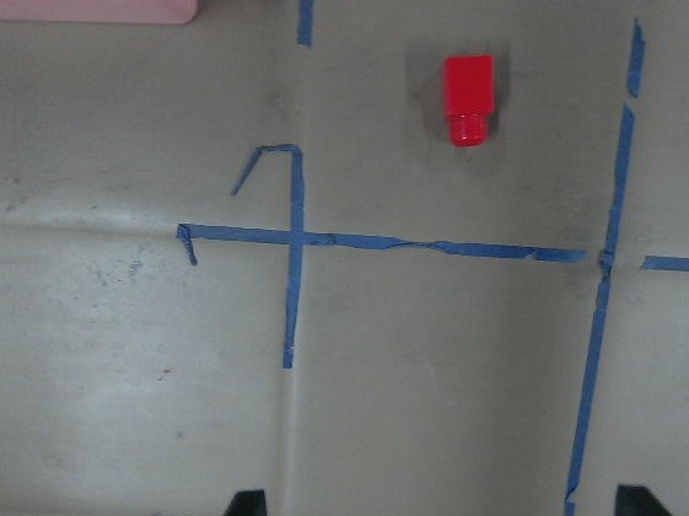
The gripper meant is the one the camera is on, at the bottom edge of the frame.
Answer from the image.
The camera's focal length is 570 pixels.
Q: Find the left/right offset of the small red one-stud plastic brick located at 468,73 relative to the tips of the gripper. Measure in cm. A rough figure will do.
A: 4cm right.
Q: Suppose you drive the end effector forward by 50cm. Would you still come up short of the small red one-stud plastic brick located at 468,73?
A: No.
